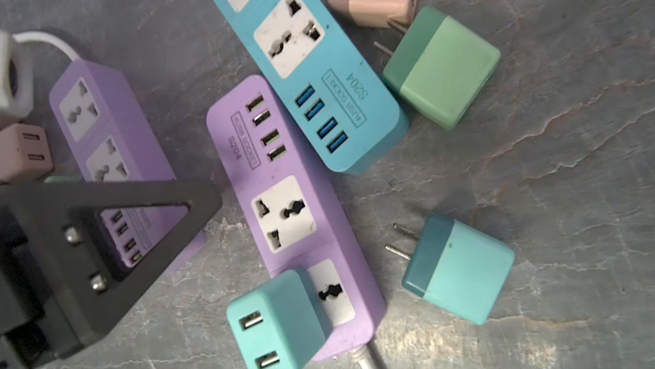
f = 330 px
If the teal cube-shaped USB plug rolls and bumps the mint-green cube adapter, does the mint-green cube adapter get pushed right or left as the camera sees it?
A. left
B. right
B
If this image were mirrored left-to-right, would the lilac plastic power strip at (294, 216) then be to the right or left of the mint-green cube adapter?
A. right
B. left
A
